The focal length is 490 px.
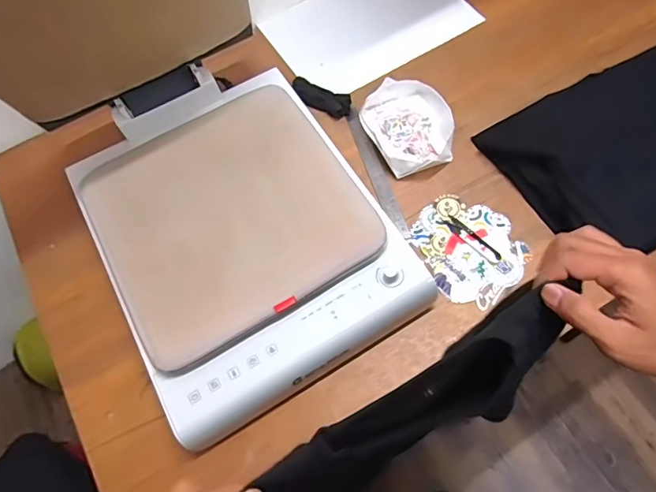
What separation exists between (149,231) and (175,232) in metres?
0.038

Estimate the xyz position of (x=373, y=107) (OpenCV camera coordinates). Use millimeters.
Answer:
(90, -271, 947)

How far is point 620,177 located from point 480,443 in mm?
911

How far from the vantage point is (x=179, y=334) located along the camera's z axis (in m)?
0.719

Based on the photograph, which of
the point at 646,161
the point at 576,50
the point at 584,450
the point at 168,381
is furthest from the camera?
the point at 584,450

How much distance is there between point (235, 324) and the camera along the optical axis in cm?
73.3

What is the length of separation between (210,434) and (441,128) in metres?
0.662

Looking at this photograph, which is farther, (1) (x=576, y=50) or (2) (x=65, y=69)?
(1) (x=576, y=50)

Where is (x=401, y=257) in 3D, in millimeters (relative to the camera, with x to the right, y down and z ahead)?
(114, 18, 739)

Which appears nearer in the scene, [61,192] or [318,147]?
[318,147]

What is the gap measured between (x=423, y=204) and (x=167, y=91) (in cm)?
50.8

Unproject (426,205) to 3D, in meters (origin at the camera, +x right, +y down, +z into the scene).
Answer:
(0.177, -0.073, 0.860)

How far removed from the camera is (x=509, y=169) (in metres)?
0.845

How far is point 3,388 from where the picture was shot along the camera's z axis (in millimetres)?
1660

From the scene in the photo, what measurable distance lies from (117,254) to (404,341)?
0.463 meters

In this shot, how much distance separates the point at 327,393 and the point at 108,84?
629 millimetres

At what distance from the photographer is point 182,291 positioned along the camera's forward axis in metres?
0.742

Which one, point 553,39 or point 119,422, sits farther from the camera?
point 553,39

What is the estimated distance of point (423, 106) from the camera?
3.073 feet

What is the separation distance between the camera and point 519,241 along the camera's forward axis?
803 millimetres

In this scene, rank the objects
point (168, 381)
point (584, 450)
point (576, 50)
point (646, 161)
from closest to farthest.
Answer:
point (168, 381) < point (646, 161) < point (576, 50) < point (584, 450)

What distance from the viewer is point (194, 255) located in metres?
0.760

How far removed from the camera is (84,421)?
768 mm
